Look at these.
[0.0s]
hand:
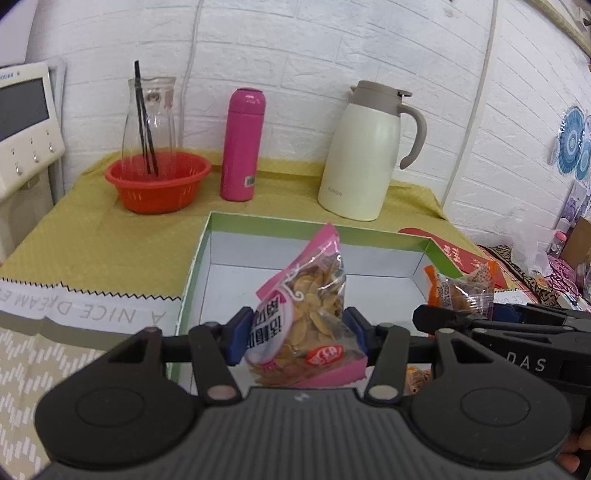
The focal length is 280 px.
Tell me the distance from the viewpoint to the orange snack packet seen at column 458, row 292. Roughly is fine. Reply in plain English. About 167 mm.
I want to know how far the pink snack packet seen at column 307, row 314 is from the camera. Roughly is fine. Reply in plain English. The camera is 125 mm from the pink snack packet seen at column 307, row 314.
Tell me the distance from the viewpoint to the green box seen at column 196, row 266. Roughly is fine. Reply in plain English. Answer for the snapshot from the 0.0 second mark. That's 215 mm.
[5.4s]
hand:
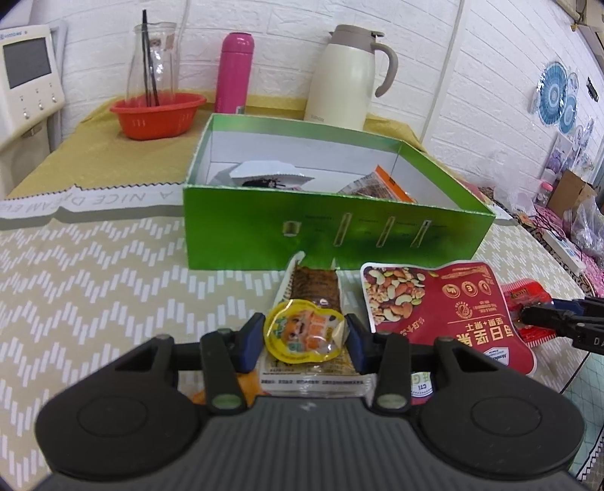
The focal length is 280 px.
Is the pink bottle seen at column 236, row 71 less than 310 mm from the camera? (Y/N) N
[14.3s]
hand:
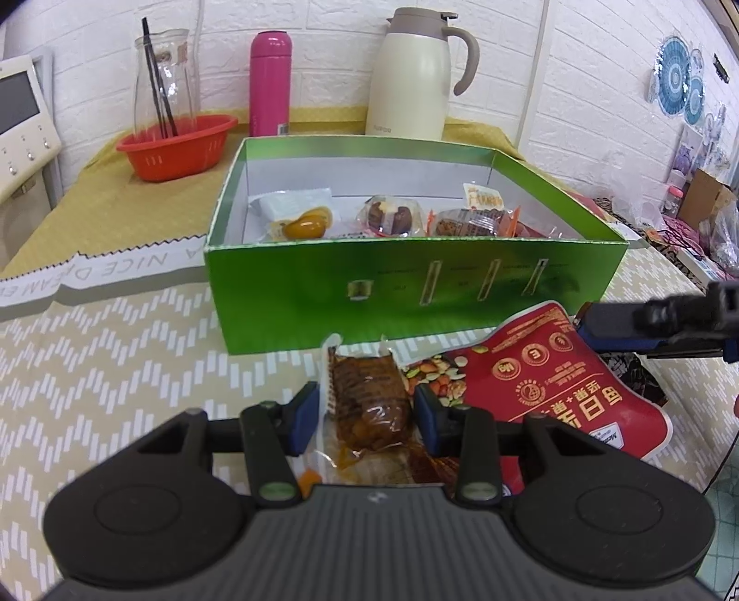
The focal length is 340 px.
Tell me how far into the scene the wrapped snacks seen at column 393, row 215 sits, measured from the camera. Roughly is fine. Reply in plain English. It's roughly 260 mm from the lens.
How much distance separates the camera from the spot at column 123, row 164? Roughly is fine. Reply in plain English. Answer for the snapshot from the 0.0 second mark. Depth: 356 mm.
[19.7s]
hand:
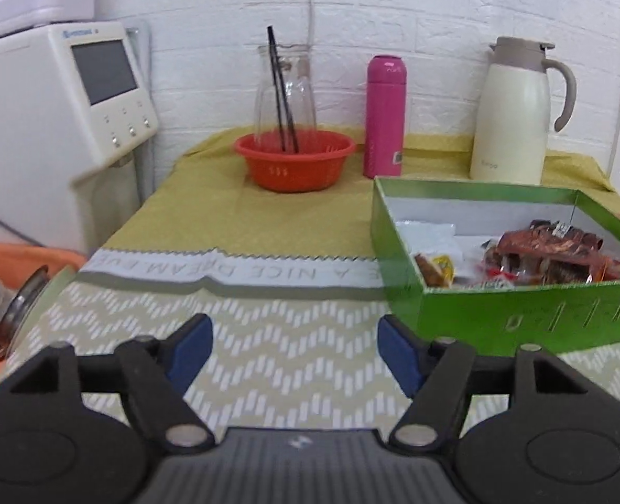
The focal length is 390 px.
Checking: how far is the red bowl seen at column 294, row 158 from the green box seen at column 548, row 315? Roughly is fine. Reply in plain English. 367 mm or so.
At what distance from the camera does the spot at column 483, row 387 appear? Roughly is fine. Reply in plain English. Somewhere near 92 mm.
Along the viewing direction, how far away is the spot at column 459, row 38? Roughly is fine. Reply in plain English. 577 mm from the camera.
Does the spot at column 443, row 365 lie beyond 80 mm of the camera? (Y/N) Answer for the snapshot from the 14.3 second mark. Y
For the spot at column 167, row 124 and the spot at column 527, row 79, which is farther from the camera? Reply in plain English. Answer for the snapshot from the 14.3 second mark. The spot at column 527, row 79 lies farther out.
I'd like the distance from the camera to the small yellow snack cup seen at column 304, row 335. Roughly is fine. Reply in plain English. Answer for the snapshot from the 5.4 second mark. Roughly 128 mm from the viewpoint.
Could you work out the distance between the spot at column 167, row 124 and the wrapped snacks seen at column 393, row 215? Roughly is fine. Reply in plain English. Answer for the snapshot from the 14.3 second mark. That's roughly 371 mm.
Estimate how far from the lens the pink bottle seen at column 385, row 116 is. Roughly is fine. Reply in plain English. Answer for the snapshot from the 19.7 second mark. I'd say 573 mm.
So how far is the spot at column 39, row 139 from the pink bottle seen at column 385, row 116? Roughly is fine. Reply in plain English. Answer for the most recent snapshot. Close to 524 mm.
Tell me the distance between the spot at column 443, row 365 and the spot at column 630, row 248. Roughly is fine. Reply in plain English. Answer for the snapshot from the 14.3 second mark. My estimate is 394 mm.
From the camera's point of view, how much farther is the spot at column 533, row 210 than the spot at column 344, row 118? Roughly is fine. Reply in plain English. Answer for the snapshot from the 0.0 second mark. Depth difference is 358 mm.
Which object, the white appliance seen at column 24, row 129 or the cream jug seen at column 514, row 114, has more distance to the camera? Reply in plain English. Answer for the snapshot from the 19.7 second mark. The cream jug is the more distant one.
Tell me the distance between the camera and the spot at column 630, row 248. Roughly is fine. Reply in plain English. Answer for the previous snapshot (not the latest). The camera is 385 mm from the spot at column 630, row 248.
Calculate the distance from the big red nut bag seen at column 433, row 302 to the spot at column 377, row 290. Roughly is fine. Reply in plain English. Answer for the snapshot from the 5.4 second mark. Just about 42 mm.
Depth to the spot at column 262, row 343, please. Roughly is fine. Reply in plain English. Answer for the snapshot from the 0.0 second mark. It's 120 mm away.
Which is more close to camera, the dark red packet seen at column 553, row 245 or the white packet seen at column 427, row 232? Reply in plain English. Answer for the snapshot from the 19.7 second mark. The dark red packet, by the look of it.
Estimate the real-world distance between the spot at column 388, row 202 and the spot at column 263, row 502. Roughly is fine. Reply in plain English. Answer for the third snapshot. Around 244 mm, point to point.
